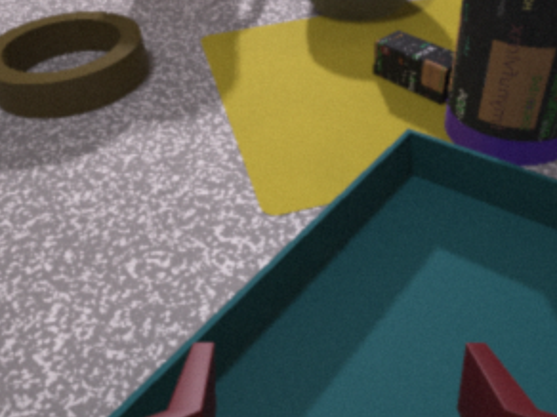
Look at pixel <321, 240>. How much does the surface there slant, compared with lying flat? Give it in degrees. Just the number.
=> 90
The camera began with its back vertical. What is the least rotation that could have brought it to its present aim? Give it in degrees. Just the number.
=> 41
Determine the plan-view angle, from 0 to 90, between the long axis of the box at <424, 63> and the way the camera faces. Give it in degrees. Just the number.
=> 36
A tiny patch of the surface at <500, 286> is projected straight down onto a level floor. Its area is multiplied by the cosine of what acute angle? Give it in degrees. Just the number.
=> 0
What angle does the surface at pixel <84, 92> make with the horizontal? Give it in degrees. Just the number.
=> 90
